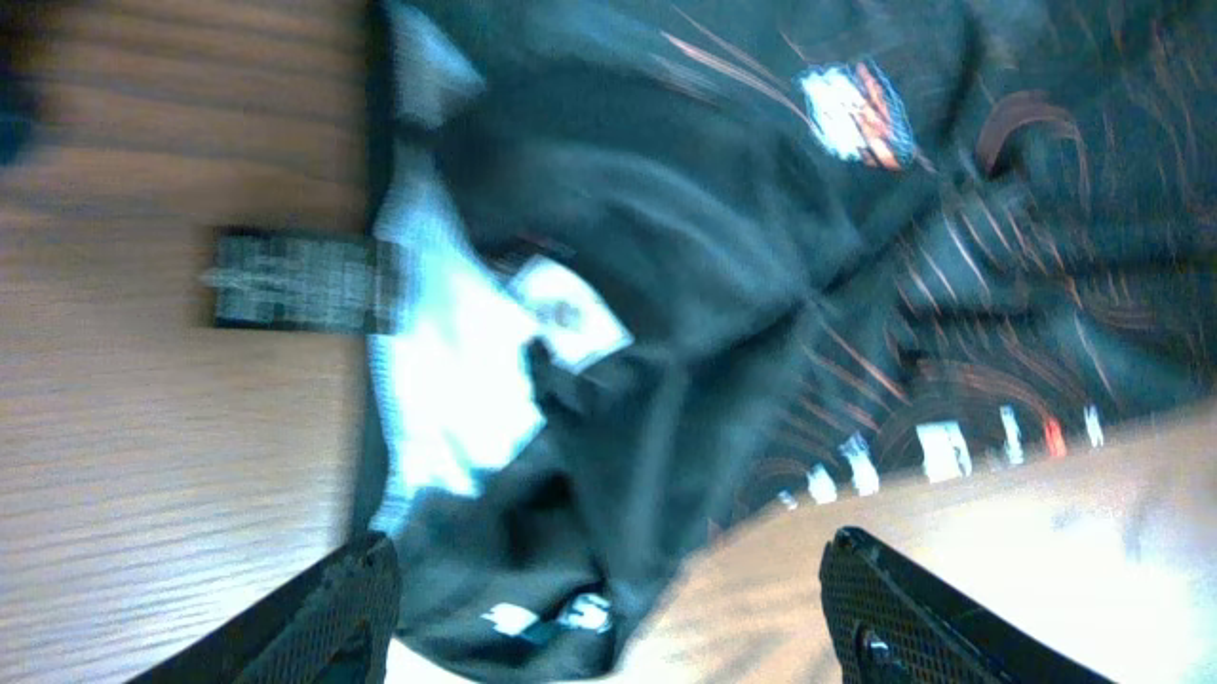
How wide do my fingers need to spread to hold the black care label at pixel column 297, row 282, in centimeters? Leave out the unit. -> 2.9
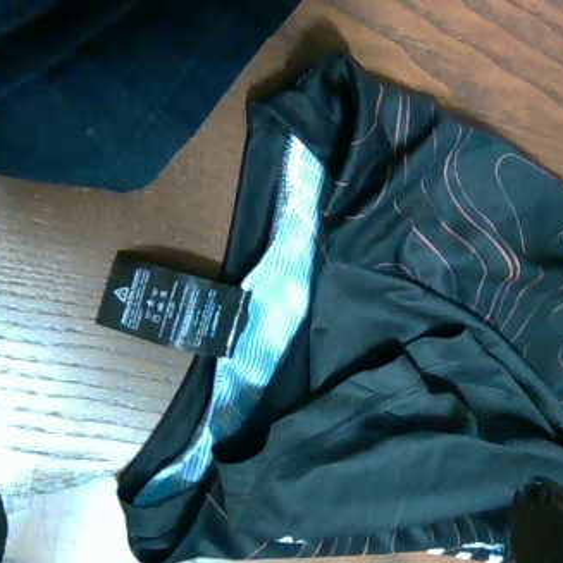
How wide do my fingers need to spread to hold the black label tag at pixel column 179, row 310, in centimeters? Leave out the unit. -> 2.8
